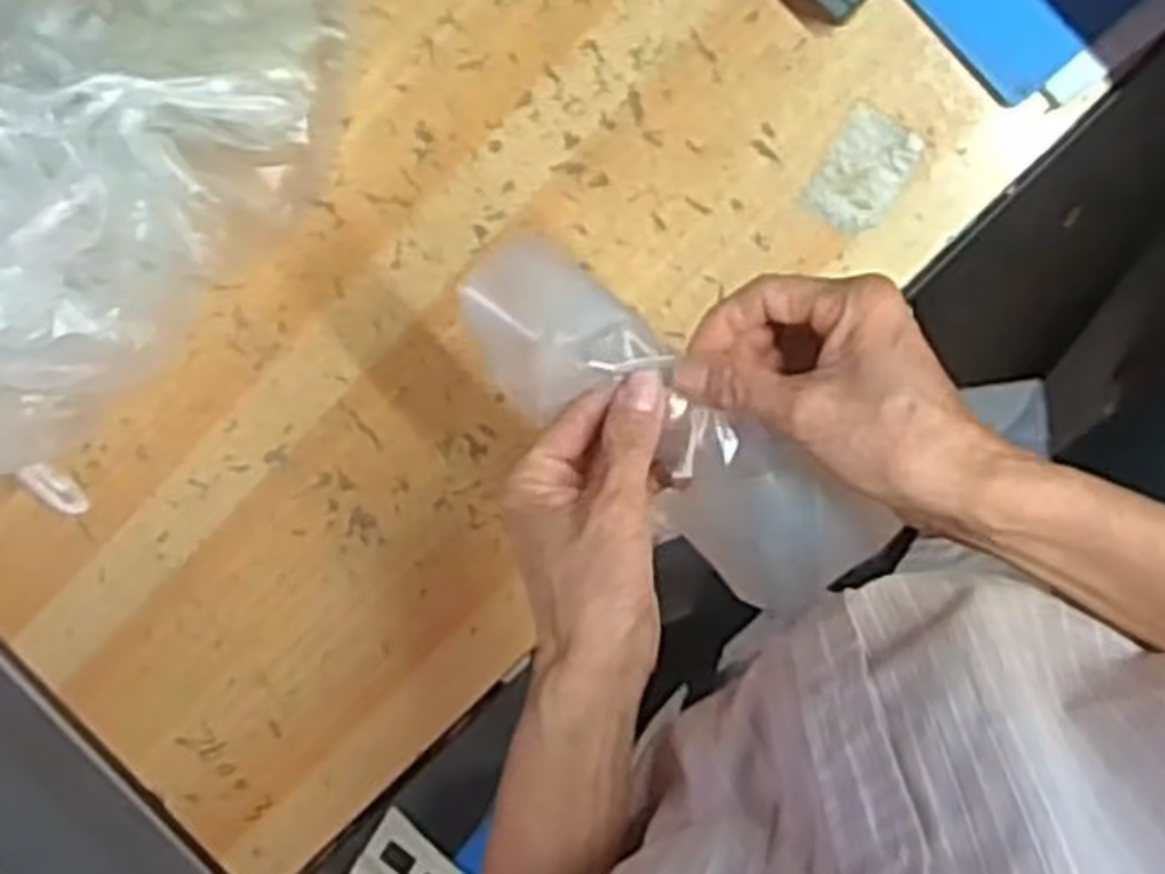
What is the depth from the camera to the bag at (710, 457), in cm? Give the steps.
Edge pixels: (469, 272), (844, 575)
Physical size across the view ~ 21.6 cm
Size in the image = sqrt((844 - 469)**2 + (575 - 272)**2) = 482 px
Focal length ~ 1220 px
Depth = focal length * physical size / size in the image = 1220 * 21.6 / 482 = 54.7 cm
